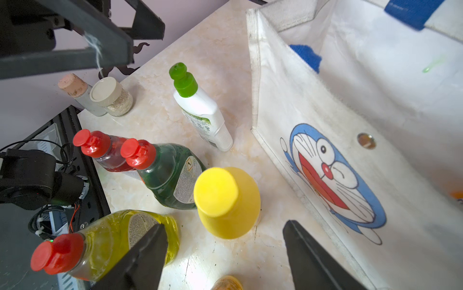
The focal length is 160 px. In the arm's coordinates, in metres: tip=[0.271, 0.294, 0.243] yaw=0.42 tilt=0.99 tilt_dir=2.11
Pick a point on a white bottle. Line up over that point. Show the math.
White bottle: at (200, 108)
Going straight down, the gripper lands at: (232, 233)
Gap right in the picture ≈ -0.054 m
Gap up in the picture ≈ 0.157 m
Picture right, in the arm's axes = (cos(yaw), sin(yaw)) = (cos(0.42), sin(0.42)) = (0.913, 0.408)
Picture up, in the arm's axes = (-sin(yaw), cos(yaw)) = (-0.408, 0.913)
Move = gap right · picture right + gap up · picture up = -0.054 · (0.913, 0.408) + 0.157 · (-0.408, 0.913) = (-0.113, 0.121) m
Target = tip + move = (0.271, 0.294) + (-0.113, 0.121) = (0.158, 0.415) m
Distance to move = √((-0.113)² + 0.121²) = 0.166 m
Already lined up (within 0.02 m)? 0.166 ≥ 0.02, so no
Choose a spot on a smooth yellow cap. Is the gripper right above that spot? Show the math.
Smooth yellow cap: at (216, 186)
Going straight down, the gripper lands at: (232, 233)
Gap right in the picture ≈ -0.005 m
Gap up in the picture ≈ 0.023 m
Picture right, in the arm's axes = (cos(yaw), sin(yaw)) = (cos(0.42), sin(0.42)) = (0.913, 0.408)
Picture up, in the arm's axes = (-sin(yaw), cos(yaw)) = (-0.408, 0.913)
Move = gap right · picture right + gap up · picture up = -0.005 · (0.913, 0.408) + 0.023 · (-0.408, 0.913) = (-0.014, 0.019) m
Target = tip + move = (0.271, 0.294) + (-0.014, 0.019) = (0.257, 0.313) m
Distance to move = √((-0.014)² + 0.019²) = 0.024 m
Lined up (within 0.02 m)? 0.024 ≥ 0.02, so no
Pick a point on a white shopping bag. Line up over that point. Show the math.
White shopping bag: at (383, 96)
Going straight down, the gripper lands at: (232, 233)
Gap right in the picture ≈ 0.194 m
Gap up in the picture ≈ 0.150 m
Picture right, in the arm's axes = (cos(yaw), sin(yaw)) = (cos(0.42), sin(0.42)) = (0.913, 0.408)
Picture up, in the arm's axes = (-sin(yaw), cos(yaw)) = (-0.408, 0.913)
Move = gap right · picture right + gap up · picture up = 0.194 · (0.913, 0.408) + 0.150 · (-0.408, 0.913) = (0.116, 0.216) m
Target = tip + move = (0.271, 0.294) + (0.116, 0.216) = (0.387, 0.510) m
Distance to move = √(0.116² + 0.216²) = 0.245 m
Already lined up (within 0.02 m)? 0.245 ≥ 0.02, so no
